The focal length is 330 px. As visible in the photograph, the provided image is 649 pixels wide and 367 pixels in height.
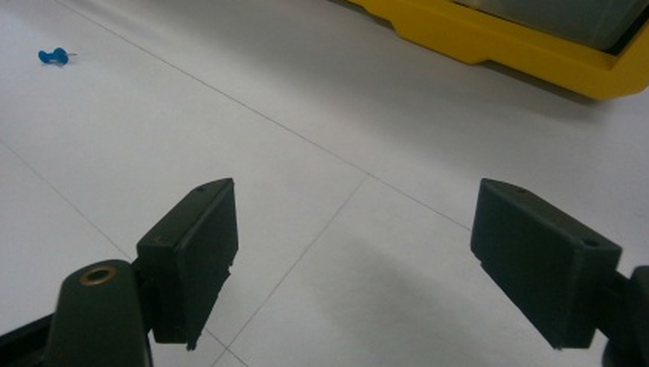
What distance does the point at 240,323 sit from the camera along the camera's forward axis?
120 mm

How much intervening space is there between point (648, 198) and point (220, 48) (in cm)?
23.9

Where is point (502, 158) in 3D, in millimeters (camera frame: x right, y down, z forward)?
(86, -12, 162)

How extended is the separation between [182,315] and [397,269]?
0.086m

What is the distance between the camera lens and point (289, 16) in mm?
232

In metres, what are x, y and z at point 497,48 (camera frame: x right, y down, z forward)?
(0.094, -0.074, 0.181)

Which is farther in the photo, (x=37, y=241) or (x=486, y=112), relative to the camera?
(x=486, y=112)

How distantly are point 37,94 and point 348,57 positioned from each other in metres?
0.181

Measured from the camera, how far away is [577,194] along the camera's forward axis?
15.0 cm

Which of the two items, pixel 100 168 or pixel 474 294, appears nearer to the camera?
pixel 474 294

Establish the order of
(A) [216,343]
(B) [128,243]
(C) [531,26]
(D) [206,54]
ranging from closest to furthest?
1. (A) [216,343]
2. (B) [128,243]
3. (C) [531,26]
4. (D) [206,54]

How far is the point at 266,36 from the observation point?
0.720 ft

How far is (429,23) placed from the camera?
0.194m

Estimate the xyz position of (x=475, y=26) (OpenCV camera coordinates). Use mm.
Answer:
(82, -85, 180)

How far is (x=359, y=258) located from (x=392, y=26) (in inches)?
6.50

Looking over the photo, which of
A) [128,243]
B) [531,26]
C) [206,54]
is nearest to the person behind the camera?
[128,243]

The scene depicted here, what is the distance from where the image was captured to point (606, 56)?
6.48 inches

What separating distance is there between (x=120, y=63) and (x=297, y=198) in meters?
0.150

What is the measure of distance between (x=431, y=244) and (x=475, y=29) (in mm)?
123

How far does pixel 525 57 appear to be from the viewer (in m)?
0.175

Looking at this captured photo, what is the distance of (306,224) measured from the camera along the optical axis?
0.466 ft

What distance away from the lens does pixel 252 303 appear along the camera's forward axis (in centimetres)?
12.4

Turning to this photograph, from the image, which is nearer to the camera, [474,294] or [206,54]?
[474,294]
